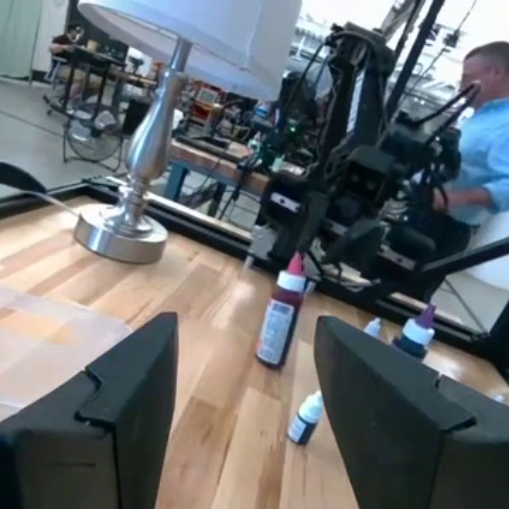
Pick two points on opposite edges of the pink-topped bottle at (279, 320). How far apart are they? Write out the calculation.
Actual span ≈ 12.2 cm
Opposite edges: (267, 365), (298, 253)
Apparent span = sqrt((298 - 267)^2 + (365 - 253)^2) = 116 px
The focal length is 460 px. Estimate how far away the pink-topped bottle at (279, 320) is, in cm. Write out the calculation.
Depth = focal length * actual span / apparent span = 460 * 12.2 / 116 = 48.4 cm
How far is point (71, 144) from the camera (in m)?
4.47
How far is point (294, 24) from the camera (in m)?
0.50
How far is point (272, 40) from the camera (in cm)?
48.5
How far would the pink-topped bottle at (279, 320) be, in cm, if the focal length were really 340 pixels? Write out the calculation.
Depth = focal length * actual span / apparent span = 340 * 12.2 / 116 = 35.8 cm
